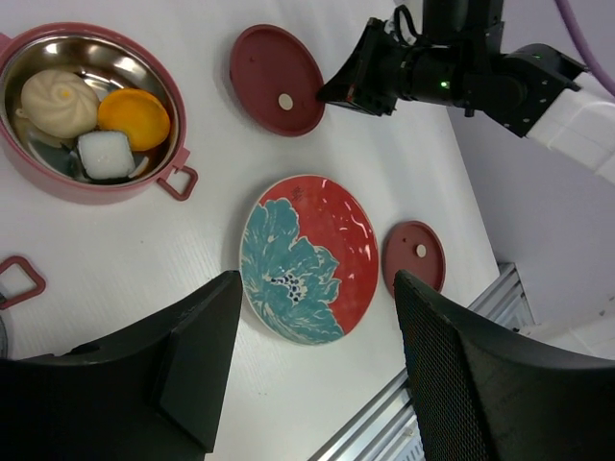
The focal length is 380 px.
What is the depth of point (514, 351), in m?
0.071
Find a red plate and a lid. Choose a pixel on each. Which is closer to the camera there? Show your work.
Red plate: pixel (276, 79), depth ≈ 48.4 cm
Lid: pixel (413, 249), depth ≈ 61.5 cm
Comparison: 48.4 < 61.5
Closer: red plate
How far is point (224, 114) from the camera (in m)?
0.450
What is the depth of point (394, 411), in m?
0.556
